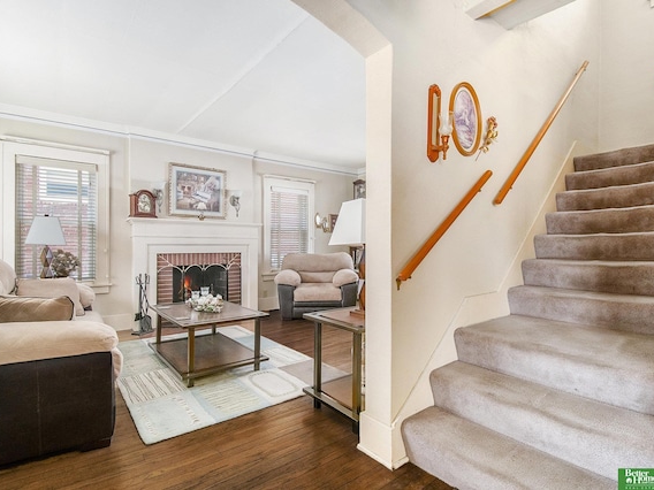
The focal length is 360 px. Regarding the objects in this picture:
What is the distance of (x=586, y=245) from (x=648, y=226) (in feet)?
1.31

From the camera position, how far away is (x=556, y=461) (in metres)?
1.48

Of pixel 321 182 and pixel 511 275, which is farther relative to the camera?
pixel 321 182

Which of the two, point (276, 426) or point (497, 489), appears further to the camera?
point (276, 426)

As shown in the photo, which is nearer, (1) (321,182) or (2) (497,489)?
(2) (497,489)

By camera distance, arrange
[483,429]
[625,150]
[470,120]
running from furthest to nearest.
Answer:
[625,150] → [470,120] → [483,429]

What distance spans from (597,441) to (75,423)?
2472 millimetres

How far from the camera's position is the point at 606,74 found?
3.92 metres

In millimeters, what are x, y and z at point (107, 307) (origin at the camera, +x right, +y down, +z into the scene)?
(-2822, 809, 4669)

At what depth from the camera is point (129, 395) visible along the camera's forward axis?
8.67 feet

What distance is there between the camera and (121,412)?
2.41 m

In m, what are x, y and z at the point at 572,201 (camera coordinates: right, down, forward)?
(2.09, -0.37, 3.01)

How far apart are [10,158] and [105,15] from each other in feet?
8.74

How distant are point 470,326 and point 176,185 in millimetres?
4396

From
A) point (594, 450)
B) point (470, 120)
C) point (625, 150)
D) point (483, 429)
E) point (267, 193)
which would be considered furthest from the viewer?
point (267, 193)

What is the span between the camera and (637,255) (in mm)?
2343

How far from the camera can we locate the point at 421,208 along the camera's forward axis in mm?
1948

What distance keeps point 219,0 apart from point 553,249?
9.62 feet

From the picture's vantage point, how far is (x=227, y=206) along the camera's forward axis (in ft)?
18.3

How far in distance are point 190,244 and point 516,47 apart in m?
4.43

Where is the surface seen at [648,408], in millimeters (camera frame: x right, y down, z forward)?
(1332, 679, 1461)

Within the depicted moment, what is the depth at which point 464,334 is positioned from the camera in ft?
6.92

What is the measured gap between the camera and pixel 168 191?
5.07m
